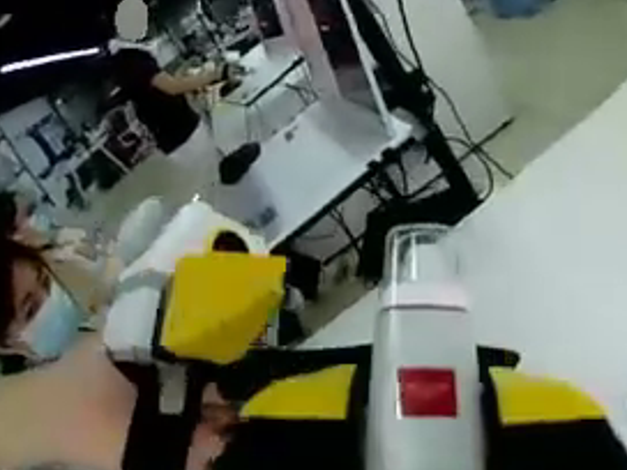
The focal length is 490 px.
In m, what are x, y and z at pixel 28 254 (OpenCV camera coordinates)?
(-0.472, 0.050, 0.697)

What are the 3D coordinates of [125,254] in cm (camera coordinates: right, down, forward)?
(-10.2, 1.3, 24.7)

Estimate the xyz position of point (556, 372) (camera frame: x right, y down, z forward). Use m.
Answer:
(0.200, 0.126, 0.368)

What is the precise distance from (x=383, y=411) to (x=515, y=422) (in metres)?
0.030

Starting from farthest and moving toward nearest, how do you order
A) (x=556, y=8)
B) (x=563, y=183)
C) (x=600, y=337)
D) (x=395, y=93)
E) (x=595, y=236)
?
(x=556, y=8) → (x=395, y=93) → (x=563, y=183) → (x=595, y=236) → (x=600, y=337)

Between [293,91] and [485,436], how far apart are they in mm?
1778

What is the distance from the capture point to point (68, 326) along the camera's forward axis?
718 millimetres

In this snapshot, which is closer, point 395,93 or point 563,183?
point 563,183

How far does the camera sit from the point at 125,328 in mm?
206

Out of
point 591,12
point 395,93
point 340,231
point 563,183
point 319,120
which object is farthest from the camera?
point 591,12

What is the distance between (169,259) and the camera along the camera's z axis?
8.72 inches

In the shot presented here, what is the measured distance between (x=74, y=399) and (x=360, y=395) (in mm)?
169

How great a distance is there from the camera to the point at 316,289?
200.7 centimetres

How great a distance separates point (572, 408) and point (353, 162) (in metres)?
0.532

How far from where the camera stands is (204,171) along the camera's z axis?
2.113 meters

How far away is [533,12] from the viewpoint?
300.8 cm

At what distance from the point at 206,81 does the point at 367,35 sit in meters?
1.356

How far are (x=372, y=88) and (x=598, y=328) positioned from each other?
0.363 m

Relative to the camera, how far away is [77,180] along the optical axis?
18.361 ft

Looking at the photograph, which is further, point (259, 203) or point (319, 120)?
point (319, 120)

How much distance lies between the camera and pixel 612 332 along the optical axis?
13.92 inches

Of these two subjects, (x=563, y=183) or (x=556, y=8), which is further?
(x=556, y=8)

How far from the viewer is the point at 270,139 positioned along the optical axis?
2.876 feet
